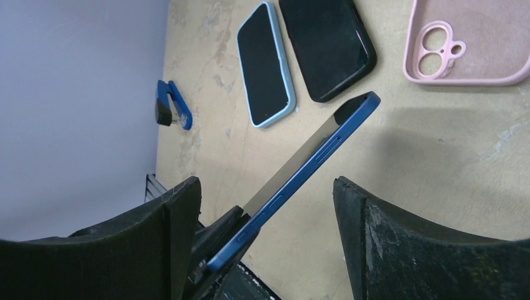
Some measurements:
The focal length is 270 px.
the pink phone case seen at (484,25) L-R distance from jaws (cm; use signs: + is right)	+14.3
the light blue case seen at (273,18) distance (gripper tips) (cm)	25.2
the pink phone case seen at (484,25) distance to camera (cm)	17.6
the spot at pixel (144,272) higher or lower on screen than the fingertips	lower
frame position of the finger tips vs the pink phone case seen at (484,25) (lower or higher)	lower
